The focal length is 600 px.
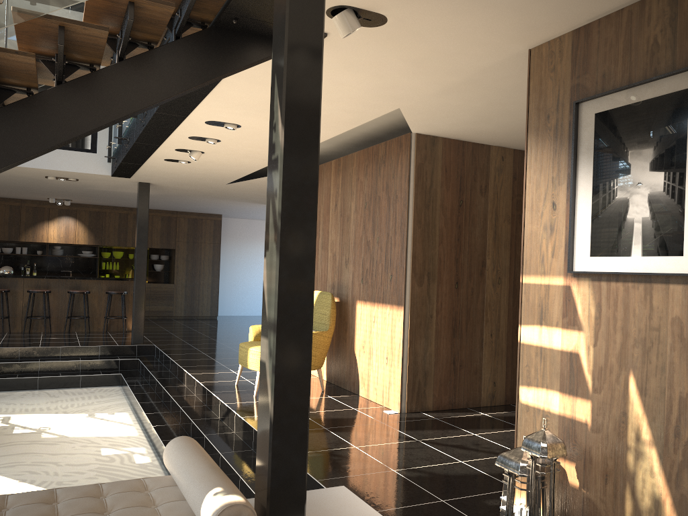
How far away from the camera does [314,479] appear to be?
382 centimetres

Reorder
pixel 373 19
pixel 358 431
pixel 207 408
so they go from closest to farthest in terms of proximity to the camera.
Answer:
pixel 373 19 < pixel 358 431 < pixel 207 408

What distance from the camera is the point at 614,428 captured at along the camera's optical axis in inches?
114

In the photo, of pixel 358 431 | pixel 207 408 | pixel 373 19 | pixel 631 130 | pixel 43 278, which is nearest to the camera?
pixel 631 130

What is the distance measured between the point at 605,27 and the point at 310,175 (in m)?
1.76

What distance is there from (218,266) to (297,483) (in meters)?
13.3

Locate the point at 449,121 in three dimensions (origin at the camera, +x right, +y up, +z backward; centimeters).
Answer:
(93, 128, -525)

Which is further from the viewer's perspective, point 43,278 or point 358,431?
point 43,278

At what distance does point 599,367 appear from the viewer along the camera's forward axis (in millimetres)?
2993

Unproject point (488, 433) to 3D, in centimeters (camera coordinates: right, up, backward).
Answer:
(123, -143, -508)

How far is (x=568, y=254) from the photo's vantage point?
124 inches

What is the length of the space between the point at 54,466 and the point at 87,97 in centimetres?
385

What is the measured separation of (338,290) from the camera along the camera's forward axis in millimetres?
7014

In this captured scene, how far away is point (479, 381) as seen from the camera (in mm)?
6087

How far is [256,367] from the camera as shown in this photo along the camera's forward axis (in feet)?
20.4

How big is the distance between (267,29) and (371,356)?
3735mm

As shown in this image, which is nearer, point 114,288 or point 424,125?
point 424,125

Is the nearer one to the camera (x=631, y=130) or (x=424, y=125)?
(x=631, y=130)

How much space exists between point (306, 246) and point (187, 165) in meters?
6.02

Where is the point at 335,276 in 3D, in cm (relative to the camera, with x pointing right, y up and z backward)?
(-10, -12, -710)

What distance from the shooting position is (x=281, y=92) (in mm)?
2524

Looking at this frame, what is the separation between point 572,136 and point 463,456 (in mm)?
2459

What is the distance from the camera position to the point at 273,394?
2491mm
